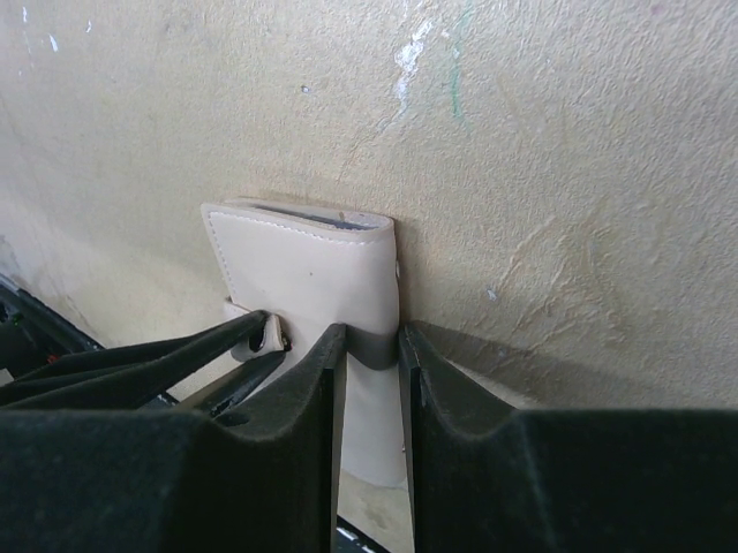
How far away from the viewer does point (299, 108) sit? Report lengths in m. It's about 0.136 m away.
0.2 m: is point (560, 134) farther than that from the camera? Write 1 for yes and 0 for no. 0
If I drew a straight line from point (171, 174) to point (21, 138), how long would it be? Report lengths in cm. They're about 15.9 cm apart.
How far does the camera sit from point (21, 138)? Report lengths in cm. Somewhere near 27.5 cm.
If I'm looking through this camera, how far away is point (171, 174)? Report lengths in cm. It's roughly 19.4 cm from the lens.
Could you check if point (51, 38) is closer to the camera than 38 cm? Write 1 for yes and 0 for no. 1
